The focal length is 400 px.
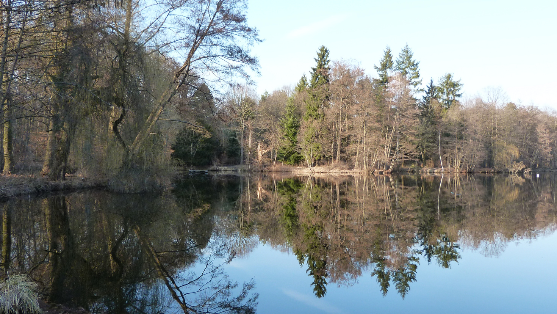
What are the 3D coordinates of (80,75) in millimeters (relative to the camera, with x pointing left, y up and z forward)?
(6243, 2574, 12478)

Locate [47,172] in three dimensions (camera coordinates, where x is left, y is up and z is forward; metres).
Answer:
(10.81, -0.73, 18.31)

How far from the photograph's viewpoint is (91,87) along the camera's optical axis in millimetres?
13031

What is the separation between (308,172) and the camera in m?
38.2

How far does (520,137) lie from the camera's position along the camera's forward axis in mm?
42923

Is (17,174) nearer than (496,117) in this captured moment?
Yes

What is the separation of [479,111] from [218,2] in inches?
1234

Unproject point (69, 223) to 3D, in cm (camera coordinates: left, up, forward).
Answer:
(537, -170, 1006)

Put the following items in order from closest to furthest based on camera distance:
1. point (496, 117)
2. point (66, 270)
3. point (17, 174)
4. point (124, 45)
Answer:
point (66, 270) < point (124, 45) < point (17, 174) < point (496, 117)

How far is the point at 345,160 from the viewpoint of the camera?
38.6m

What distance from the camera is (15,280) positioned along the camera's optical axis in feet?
15.0

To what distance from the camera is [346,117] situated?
35548 millimetres

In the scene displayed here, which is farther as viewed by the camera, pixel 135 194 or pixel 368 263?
pixel 135 194

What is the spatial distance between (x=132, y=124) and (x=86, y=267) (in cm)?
938

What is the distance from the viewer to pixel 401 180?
2903cm

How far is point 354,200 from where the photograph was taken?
16514 mm

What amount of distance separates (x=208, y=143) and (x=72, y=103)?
27.1 meters

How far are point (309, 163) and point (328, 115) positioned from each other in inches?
198

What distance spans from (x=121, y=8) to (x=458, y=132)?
116ft

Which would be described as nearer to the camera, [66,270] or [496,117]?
[66,270]

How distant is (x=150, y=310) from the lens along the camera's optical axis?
4.81 metres

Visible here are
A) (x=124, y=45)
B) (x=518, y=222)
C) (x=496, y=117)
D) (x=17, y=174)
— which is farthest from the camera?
(x=496, y=117)

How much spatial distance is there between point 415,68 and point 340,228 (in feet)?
127
